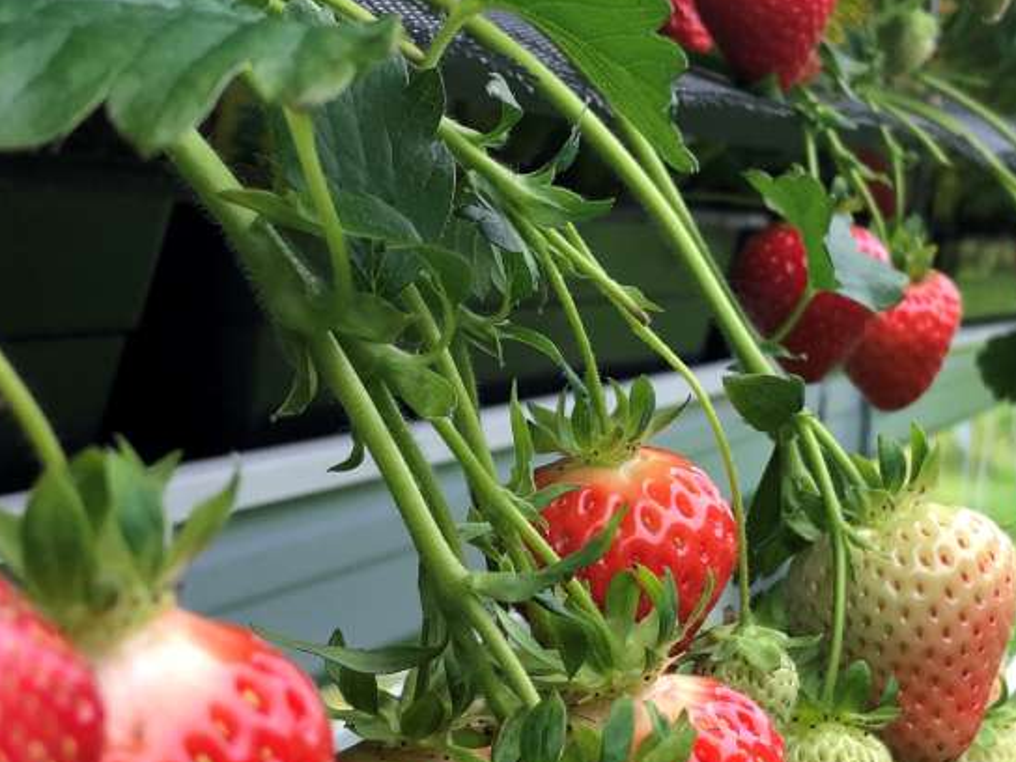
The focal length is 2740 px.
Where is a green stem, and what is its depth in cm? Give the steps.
Pixel: (359, 415)
Edges: (185, 133), (529, 703)
Apparent size = sqrt((529 - 185)^2 + (703 - 133)^2) = 666 px
Actual size ≈ 7.1 cm
Depth = focal length * actual size / apparent size = 2740 * 7.1 / 666 = 29.2 cm
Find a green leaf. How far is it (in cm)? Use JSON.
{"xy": [12, 23], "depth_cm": 25.3}
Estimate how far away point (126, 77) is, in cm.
25.5
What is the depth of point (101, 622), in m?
0.251
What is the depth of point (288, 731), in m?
0.260
